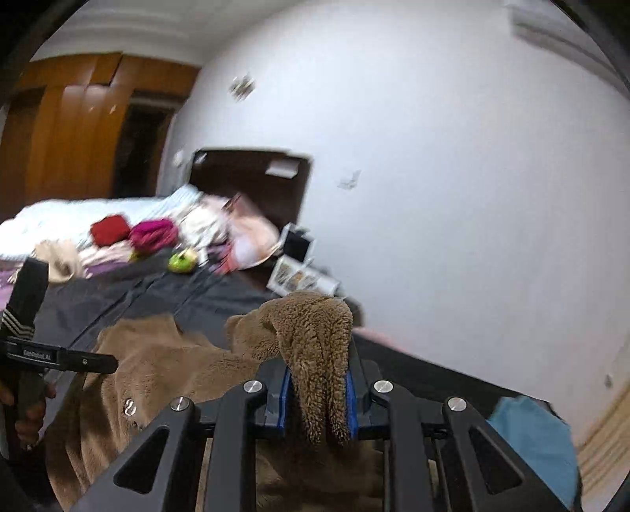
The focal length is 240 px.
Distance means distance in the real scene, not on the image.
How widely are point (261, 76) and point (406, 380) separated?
209.8 cm

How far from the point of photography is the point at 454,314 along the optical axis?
33.34 inches

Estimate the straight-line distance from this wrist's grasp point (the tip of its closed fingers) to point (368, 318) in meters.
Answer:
1.003

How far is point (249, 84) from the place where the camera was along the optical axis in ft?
4.743

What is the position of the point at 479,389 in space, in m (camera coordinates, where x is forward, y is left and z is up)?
(0.400, -0.347, -0.237)

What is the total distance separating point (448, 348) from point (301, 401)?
98.6 centimetres

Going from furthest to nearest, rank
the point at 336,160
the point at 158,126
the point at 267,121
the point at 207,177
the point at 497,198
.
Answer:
1. the point at 158,126
2. the point at 207,177
3. the point at 267,121
4. the point at 336,160
5. the point at 497,198

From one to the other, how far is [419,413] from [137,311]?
18.55 inches

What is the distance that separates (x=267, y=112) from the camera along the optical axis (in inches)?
53.00

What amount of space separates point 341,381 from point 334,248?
43.22 inches

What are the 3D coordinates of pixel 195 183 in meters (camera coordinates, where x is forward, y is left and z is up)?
(1.986, 1.185, 0.919)

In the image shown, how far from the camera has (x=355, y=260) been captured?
1.098 m

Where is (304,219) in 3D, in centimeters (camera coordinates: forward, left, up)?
(125.2, 7.2, 31.7)

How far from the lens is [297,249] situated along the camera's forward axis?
1068 mm

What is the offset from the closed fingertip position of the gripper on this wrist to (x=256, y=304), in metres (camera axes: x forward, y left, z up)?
(0.383, 0.135, -0.018)

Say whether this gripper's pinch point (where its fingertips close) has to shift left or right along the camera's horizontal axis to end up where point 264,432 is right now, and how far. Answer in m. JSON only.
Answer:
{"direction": "left", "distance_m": 0.018}

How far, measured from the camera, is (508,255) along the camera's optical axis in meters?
0.687

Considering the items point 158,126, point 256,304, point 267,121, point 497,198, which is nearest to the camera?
point 256,304

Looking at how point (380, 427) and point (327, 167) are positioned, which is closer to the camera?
point (380, 427)

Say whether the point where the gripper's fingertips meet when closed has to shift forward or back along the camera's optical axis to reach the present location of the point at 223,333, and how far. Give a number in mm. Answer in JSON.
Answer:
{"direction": "forward", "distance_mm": 268}

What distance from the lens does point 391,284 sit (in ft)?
3.300

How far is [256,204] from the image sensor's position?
142.0cm

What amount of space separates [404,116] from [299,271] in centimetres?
82.2

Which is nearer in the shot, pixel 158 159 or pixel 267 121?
pixel 267 121

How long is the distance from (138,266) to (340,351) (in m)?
0.613

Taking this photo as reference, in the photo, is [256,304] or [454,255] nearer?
[256,304]

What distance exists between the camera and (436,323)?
2.945 ft
